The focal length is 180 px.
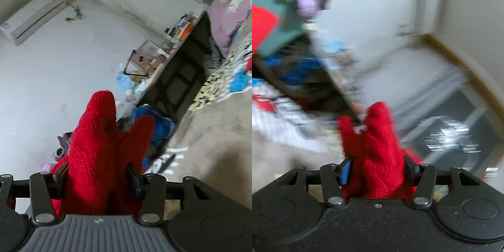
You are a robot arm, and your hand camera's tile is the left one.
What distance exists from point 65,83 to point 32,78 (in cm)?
35.5

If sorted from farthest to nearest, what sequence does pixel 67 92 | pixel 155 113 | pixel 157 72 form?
pixel 67 92 → pixel 155 113 → pixel 157 72

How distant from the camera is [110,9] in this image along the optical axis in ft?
5.901

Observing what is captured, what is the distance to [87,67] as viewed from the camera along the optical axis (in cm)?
162.4

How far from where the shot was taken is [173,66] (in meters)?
1.737

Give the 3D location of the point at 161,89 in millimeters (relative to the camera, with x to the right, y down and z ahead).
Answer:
(240, -239, 1167)

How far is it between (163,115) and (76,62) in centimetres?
99.7

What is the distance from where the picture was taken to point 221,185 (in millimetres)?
232

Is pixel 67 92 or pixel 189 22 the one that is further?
pixel 67 92

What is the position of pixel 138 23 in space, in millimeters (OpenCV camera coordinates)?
(178, -1162, 1804)

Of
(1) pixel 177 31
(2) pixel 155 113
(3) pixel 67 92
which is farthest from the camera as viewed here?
(3) pixel 67 92

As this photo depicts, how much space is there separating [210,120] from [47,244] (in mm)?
460

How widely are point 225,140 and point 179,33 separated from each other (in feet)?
3.996

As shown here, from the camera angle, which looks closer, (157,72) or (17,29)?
(157,72)

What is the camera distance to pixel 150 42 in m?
1.749

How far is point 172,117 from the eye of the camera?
1235mm

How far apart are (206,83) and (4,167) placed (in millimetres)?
1677

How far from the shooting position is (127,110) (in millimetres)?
1232

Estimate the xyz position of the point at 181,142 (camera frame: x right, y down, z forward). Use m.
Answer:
(0.166, 0.047, 0.513)

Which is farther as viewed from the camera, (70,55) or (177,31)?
(70,55)

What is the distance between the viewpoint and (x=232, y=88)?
1.362 ft

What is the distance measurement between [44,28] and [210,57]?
1.724 meters

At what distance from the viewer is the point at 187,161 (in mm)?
393
